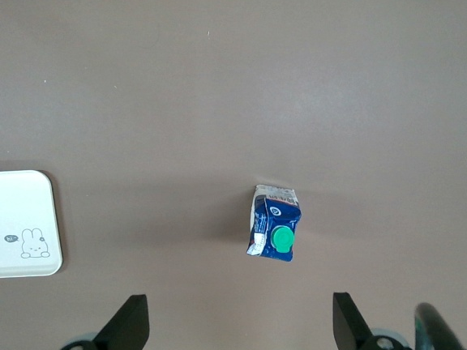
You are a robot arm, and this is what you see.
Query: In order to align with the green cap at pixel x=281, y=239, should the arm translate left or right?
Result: right
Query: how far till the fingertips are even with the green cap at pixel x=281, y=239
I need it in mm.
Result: 261
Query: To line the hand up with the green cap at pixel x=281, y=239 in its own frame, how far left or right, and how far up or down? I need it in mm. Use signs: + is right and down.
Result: (41, 46)
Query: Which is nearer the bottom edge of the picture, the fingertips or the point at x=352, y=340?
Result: the point at x=352, y=340
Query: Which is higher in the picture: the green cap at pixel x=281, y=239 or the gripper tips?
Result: the green cap at pixel x=281, y=239
